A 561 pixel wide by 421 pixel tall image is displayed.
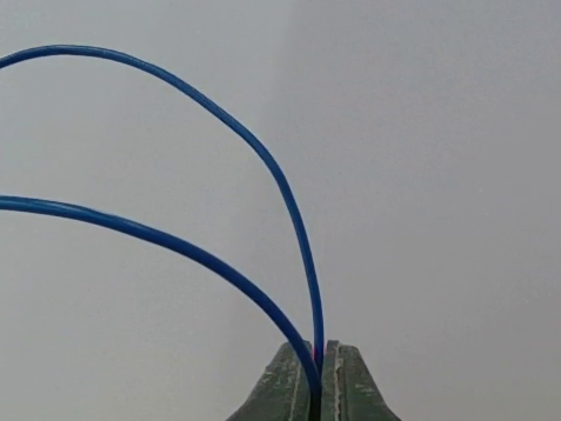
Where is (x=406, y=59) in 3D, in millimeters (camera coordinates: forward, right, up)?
(557, 92, 108)

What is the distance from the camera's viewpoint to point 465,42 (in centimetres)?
55.9

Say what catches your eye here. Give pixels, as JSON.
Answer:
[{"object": "blue cable", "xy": [101, 62]}]

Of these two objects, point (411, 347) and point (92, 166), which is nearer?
point (92, 166)

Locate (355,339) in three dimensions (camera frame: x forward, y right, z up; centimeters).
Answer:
(58.2, 5.9, -10.0)

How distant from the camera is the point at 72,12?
532 mm

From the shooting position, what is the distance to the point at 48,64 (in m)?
0.536

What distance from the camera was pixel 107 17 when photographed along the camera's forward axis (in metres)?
0.534

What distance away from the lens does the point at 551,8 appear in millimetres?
560

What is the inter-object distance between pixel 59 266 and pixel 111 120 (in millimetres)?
111

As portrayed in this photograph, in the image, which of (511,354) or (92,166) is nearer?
(92,166)

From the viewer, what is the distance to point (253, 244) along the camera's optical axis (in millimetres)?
564

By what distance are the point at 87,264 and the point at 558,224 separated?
35.8cm

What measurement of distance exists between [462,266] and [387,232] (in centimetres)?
6.6

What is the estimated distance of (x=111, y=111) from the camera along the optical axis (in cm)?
54.5

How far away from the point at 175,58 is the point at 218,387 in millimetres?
245

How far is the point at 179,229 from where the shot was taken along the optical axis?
1.837 feet
